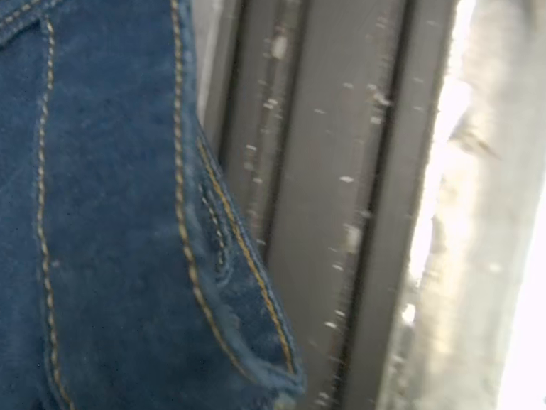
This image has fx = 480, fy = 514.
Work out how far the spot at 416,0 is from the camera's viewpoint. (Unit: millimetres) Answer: 150mm
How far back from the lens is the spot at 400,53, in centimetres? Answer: 15.0cm
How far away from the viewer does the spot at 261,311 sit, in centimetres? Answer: 14.5cm
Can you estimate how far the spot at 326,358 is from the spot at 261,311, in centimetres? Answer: 2.4cm
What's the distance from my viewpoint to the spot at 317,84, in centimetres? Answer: 15.1cm
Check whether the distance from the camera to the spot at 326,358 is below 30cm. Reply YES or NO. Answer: YES
